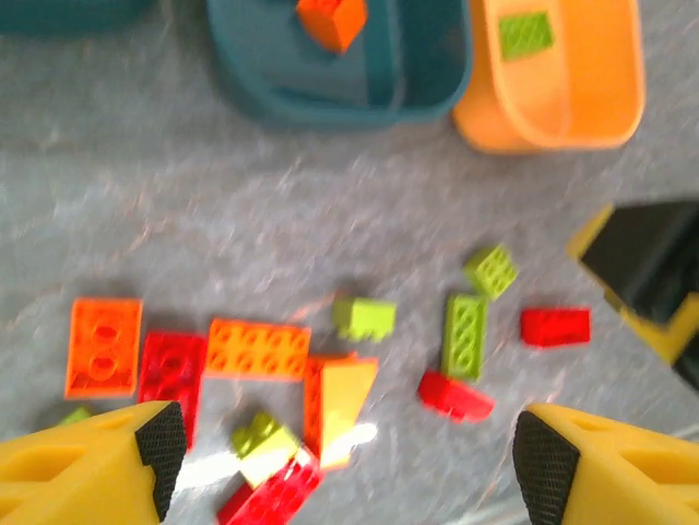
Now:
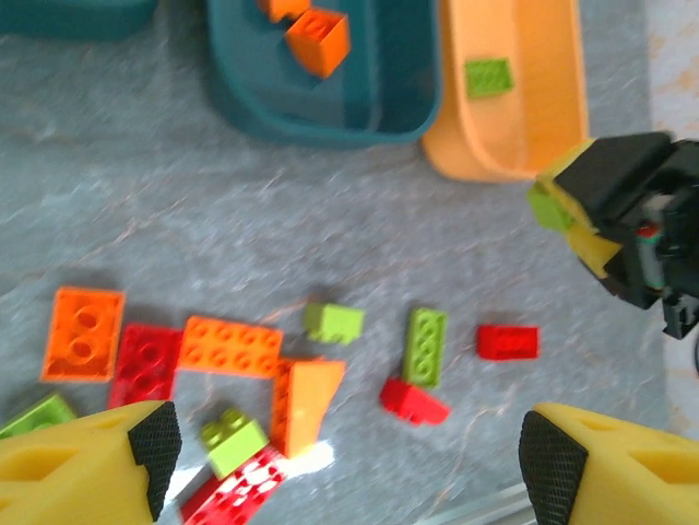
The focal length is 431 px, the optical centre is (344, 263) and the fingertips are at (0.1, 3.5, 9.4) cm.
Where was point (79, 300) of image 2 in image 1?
[96, 312]
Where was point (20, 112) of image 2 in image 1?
[23, 118]
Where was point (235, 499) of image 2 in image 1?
[271, 503]
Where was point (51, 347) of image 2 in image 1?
[73, 362]
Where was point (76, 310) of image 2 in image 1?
[95, 321]
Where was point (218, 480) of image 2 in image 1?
[253, 485]
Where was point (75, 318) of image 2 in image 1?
[95, 331]
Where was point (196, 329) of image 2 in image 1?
[219, 334]
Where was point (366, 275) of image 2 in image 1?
[397, 264]
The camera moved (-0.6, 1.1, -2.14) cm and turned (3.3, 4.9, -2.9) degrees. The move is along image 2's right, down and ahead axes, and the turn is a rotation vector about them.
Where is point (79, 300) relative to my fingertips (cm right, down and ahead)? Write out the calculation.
Match in image 1: (96, 312)
Lens distortion: small
Corrected for the turn = (96, 312) rotated by (-3.3, -4.9, 2.9) degrees = (39, 326)
Disparity in x = 39 - 79 = -40 px
Pixels from centre = 39 - 344 = -305 px
Depth = (focal length * move right - pixels from centre * move ahead) / disparity = (431 * (-0.6) - (-305) * (-2.14)) / (-40) = (-258.6 - 652.7) / (-40) = -911.3 / (-40) = 22.8 cm
Right of the camera: about -14.2 cm
Down from the camera: about 2.0 cm
From the fingertips = (right, down, depth) - fingertips = (-14.2, 2.0, 22.8) - (0.1, 3.5, 9.4) = (-14.3, -1.5, 13.4) cm
Is that point where the fingertips would close? no
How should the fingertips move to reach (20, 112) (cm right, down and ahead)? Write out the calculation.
Match in image 1: (23, 118)
Lens distortion: small
Corrected for the turn = (23, 118) rotated by (-3.3, -4.9, 2.9) degrees = (-23, 118)
Disparity in x = -23 - 20 = -43 px
Pixels from centre = -23 - 344 = -367 px
Depth = (focal length * move right - pixels from centre * move ahead) / disparity = (431 * (-0.6) - (-367) * (-2.14)) / (-43) = (-258.6 - 785.38) / (-43) = -1043.98 / (-43) = 24.3 cm
Right of the camera: about -18.5 cm
Down from the camera: about -8.6 cm
From the fingertips = (right, down, depth) - fingertips = (-18.5, -8.6, 24.3) - (0.1, 3.5, 9.4) = (-18.6, -12.1, 14.9) cm
Is that point where the fingertips would close? no
